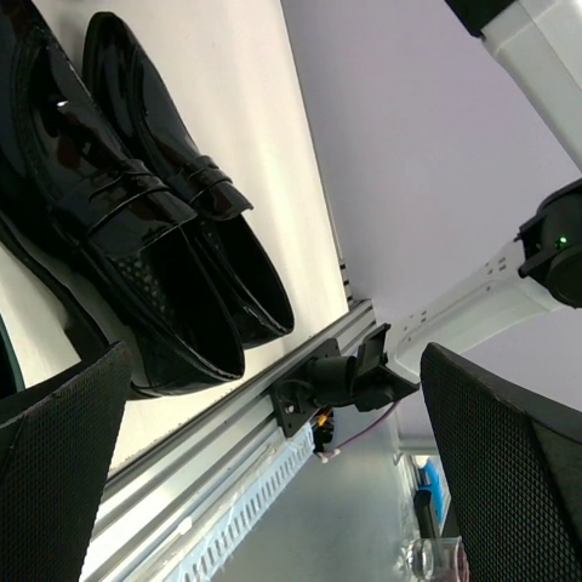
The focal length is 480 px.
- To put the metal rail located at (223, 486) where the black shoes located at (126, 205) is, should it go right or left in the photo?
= left
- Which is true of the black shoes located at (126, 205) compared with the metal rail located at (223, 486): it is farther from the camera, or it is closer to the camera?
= closer
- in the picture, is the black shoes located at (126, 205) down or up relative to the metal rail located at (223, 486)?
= up
